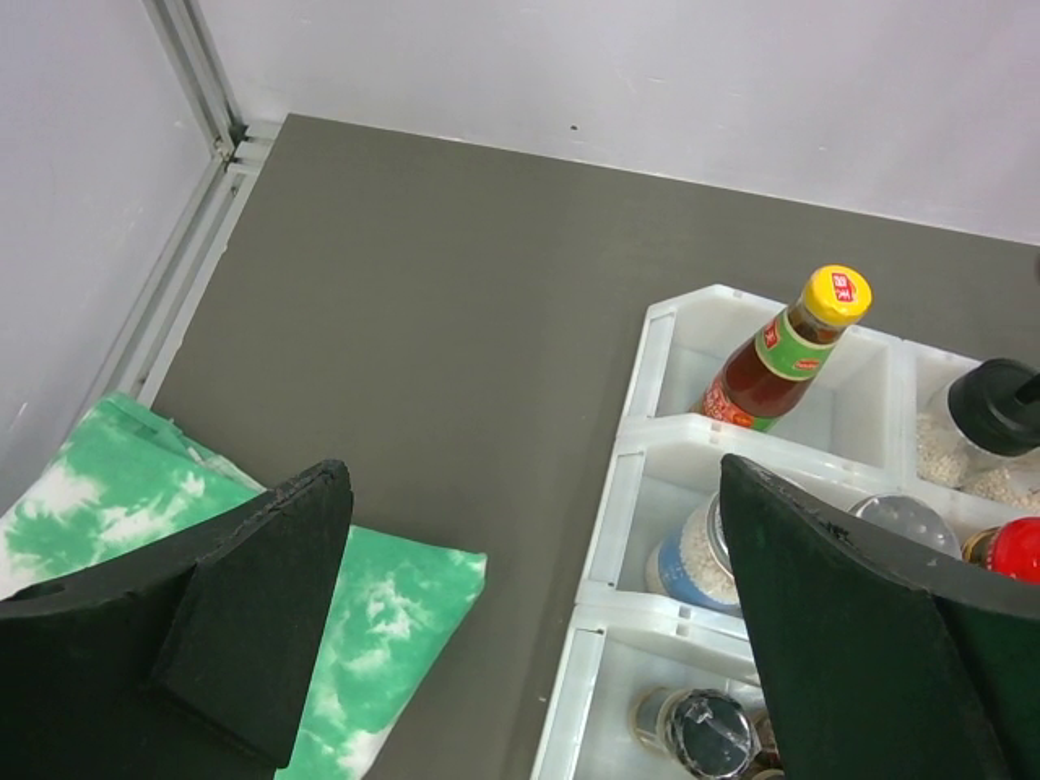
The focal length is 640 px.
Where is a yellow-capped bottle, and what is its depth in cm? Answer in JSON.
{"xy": [771, 372], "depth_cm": 38.2}
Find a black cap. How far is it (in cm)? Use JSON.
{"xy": [995, 402], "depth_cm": 40.2}
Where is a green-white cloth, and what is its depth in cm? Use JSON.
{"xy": [127, 480], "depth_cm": 39.3}
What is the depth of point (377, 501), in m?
0.452
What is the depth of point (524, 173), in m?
0.608
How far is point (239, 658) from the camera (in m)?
0.095
